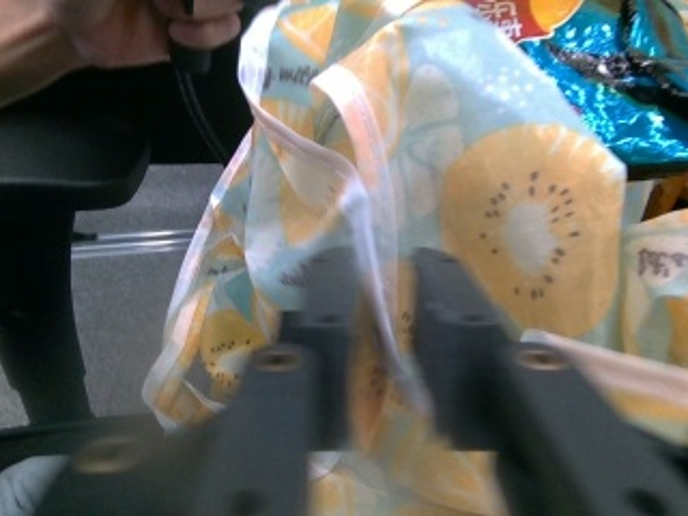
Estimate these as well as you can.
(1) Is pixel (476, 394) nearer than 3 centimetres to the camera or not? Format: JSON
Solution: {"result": false}
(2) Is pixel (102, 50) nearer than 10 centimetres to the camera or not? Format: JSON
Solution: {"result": false}
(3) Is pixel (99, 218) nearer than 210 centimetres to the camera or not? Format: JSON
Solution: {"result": true}
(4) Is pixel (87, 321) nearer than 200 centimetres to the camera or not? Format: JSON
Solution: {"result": true}
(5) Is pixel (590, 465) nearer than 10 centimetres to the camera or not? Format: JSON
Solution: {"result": true}
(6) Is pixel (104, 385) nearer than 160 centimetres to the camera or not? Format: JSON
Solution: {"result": true}
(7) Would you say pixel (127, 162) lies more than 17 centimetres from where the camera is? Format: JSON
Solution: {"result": true}
